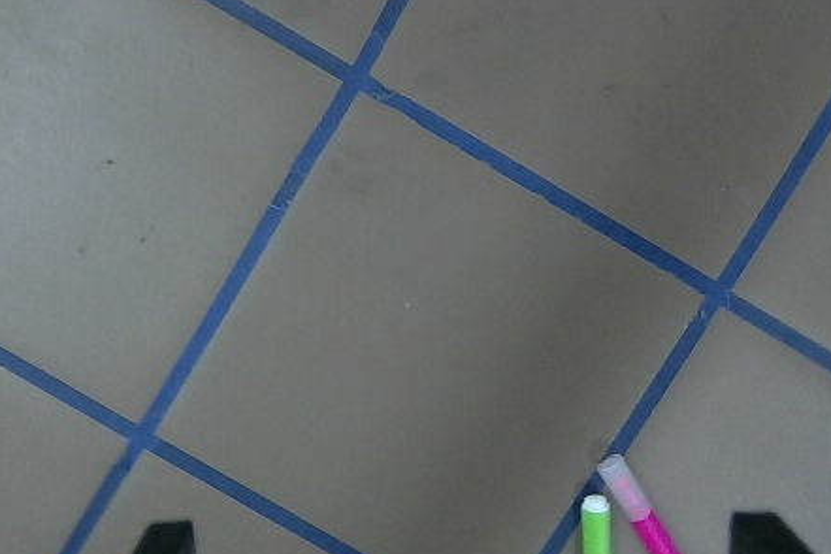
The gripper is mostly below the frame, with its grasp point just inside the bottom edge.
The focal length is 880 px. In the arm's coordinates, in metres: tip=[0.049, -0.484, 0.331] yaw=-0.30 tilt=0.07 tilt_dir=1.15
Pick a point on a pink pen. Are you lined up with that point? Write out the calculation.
Pink pen: pixel (624, 488)
Spot straight below the gripper: (411, 298)
Offset right in the picture ≈ 0.118 m
Offset up in the picture ≈ -0.110 m
Picture right, in the arm's axes = (cos(yaw), sin(yaw)) = (cos(-0.30), sin(-0.30)) = (0.955, -0.296)
Picture up, in the arm's axes = (-sin(yaw), cos(yaw)) = (0.296, 0.955)
Move = offset right · picture right + offset up · picture up = 0.118 · (0.955, -0.296) + (-0.110) · (0.296, 0.955) = (0.080, -0.140) m
Target = tip + move = (0.049, -0.484) + (0.080, -0.140) = (0.129, -0.624) m
Distance to move = √(0.080² + (-0.140)²) = 0.161 m
Lined up (within 0.02 m)? 0.161 ≥ 0.02, so no
